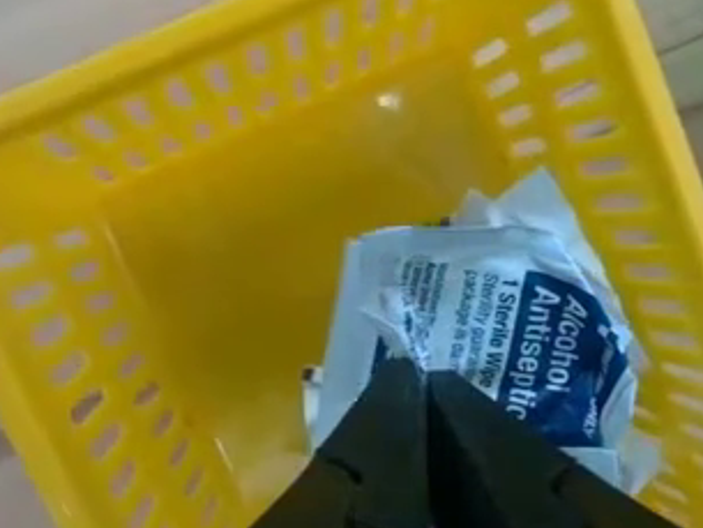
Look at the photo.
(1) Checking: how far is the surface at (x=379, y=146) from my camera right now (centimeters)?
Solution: Somewhere near 16.9 cm.
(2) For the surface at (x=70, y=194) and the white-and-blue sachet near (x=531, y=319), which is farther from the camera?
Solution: Probably the surface at (x=70, y=194).
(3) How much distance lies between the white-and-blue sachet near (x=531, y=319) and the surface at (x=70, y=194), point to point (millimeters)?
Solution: approx 93 mm
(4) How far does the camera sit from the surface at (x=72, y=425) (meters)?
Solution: The depth is 0.122 m.
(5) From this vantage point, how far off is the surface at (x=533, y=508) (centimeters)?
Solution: The camera is 6.6 cm from the surface at (x=533, y=508).
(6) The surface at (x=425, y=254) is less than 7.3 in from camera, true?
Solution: Yes
